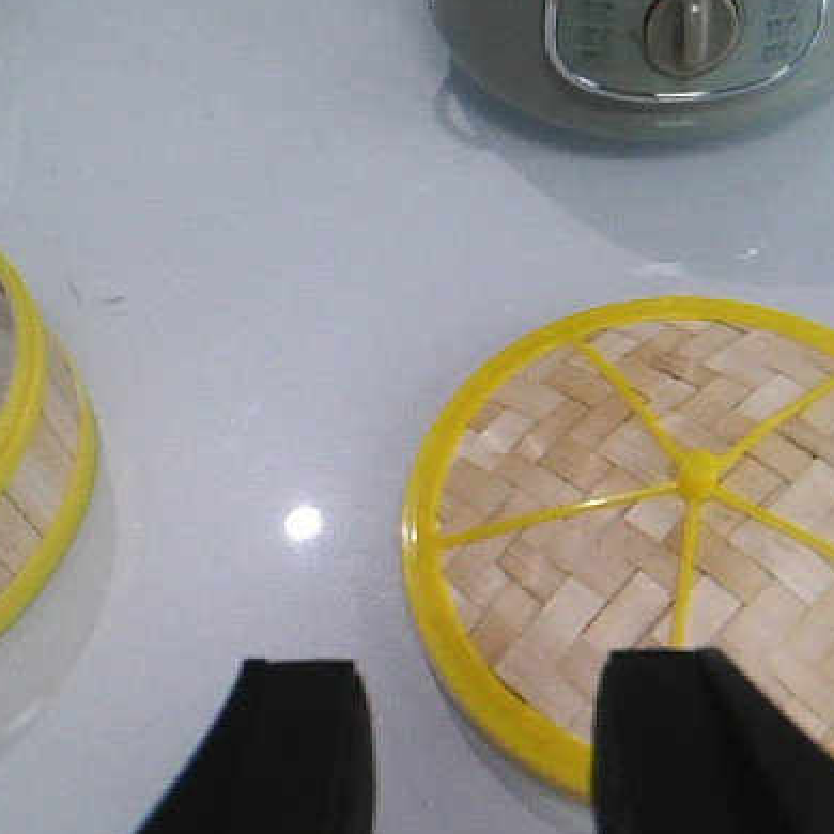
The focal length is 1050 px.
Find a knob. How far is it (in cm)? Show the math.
Location: (691, 31)
Edges: (644, 31), (738, 31)
Size in the image = 738 - 644 = 94 px
Real size ~ 4.0 cm
Distance = focal length * real size / size in the image = 1050 * 4.0 / 94 = 44.7 cm
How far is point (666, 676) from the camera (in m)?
0.108
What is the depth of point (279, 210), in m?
0.537
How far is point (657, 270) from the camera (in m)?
0.498
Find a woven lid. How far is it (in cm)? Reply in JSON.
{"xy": [681, 471], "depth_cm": 38.1}
